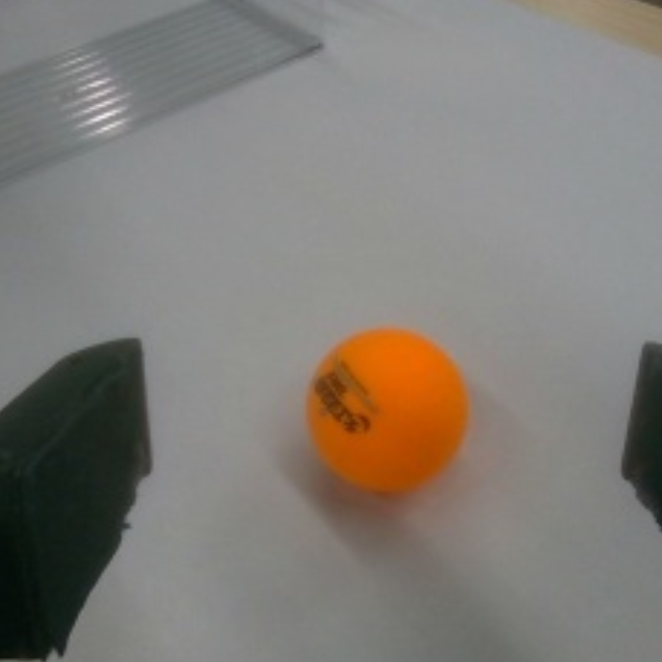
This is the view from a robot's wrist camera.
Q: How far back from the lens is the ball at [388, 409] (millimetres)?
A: 140 millimetres
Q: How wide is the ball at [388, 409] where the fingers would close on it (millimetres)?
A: 38 millimetres
